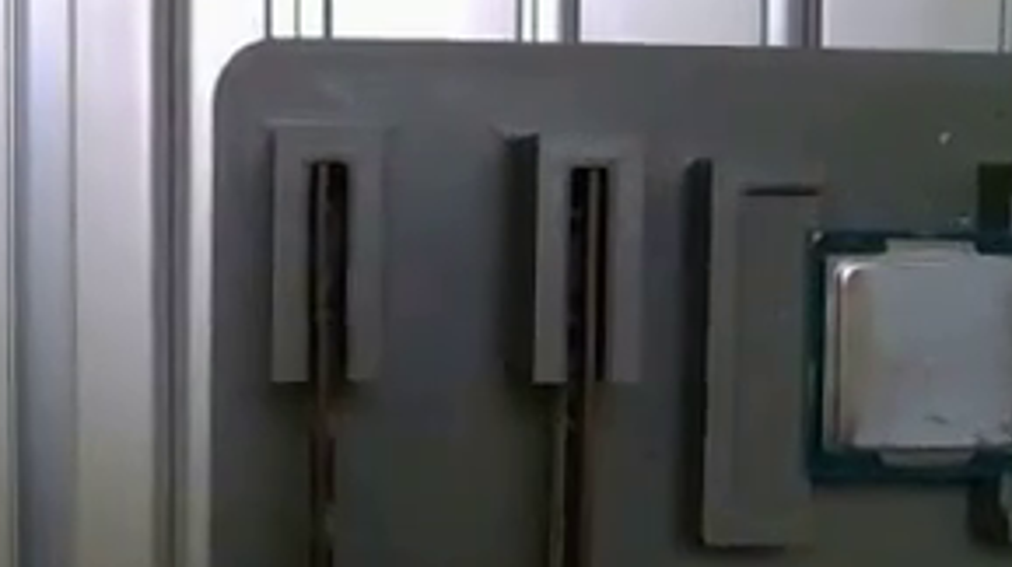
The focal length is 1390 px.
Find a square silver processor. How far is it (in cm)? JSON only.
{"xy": [933, 320], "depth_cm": 20.3}
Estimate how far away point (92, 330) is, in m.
0.216
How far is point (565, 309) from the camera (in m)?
0.191
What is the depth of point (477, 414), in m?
0.210
